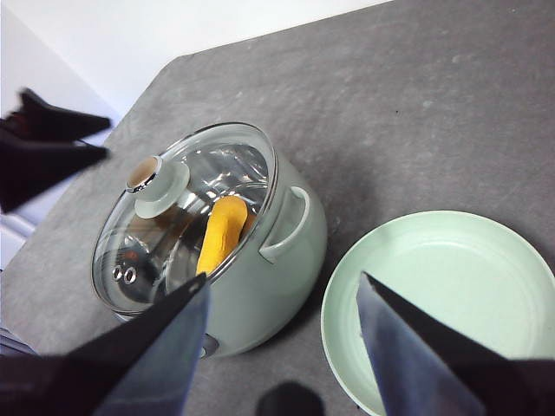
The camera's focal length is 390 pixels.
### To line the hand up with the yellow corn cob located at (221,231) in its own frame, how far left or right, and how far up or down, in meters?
left: 0.071 meters, down: 0.116 meters

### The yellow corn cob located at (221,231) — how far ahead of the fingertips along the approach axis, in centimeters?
29.0 centimeters

